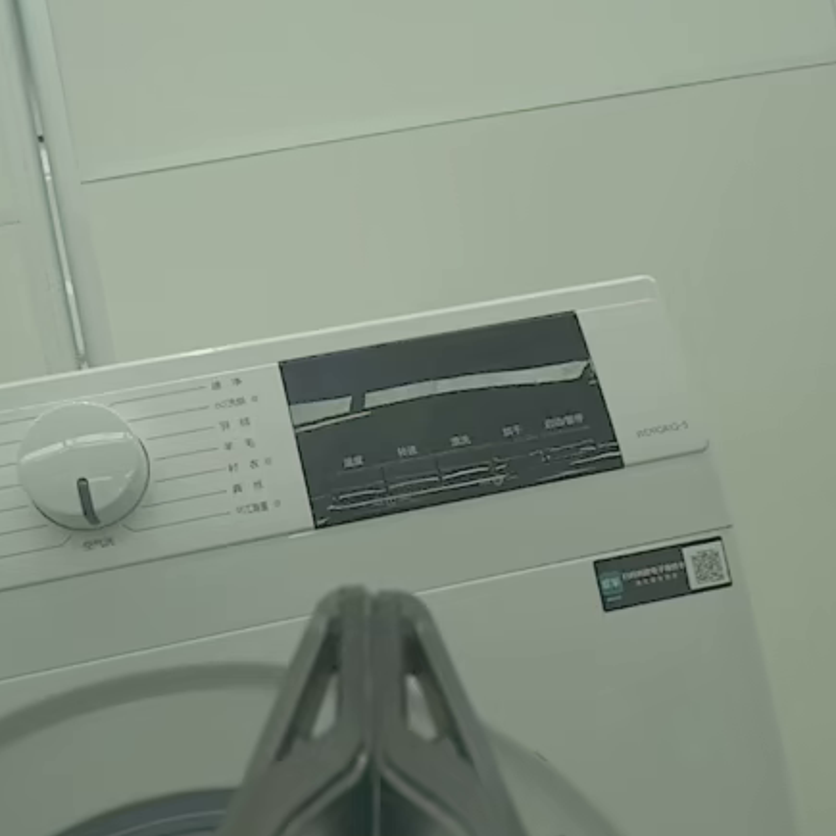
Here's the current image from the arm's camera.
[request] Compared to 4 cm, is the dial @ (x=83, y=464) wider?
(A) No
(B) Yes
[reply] (B)
